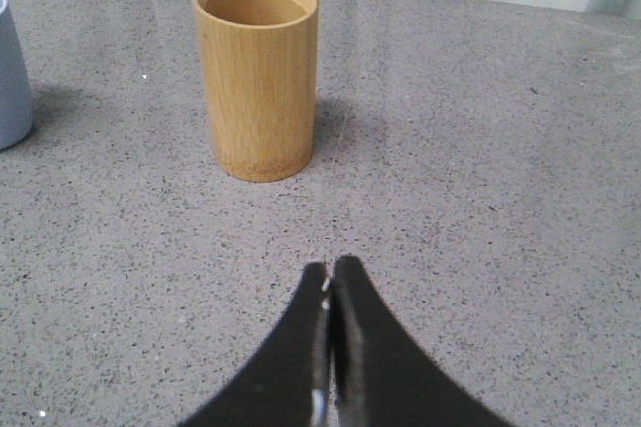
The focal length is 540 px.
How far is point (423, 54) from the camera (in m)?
0.562
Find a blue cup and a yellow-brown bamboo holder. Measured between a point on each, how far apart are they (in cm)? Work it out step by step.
Blue cup: at (4, 90), depth ≈ 38.7 cm
Yellow-brown bamboo holder: at (255, 16), depth ≈ 39.5 cm
Difference in the image plane ≈ 18.4 cm
Depth difference = 39.5 - 38.7 = 0.8 cm
Straight-line distance = sqrt(difference in the image plane^2 + depth difference^2) = sqrt(18.4^2 + 0.8^2) = 18.4 cm
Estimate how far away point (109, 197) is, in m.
0.387
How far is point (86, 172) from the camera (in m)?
0.405
